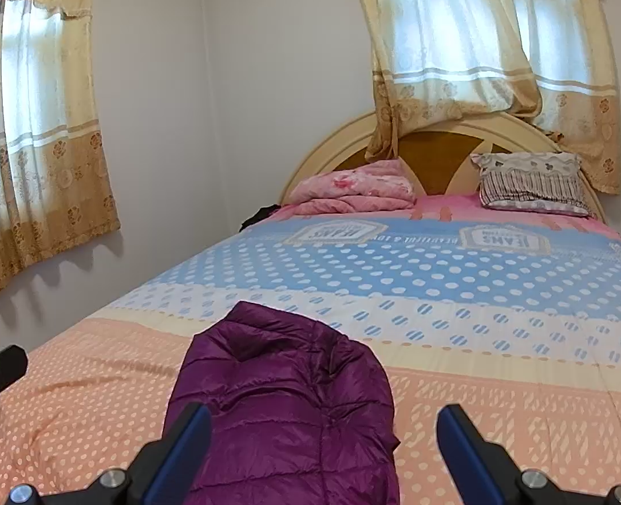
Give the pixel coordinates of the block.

Not in this picture.

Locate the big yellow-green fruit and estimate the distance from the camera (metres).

Not in frame.

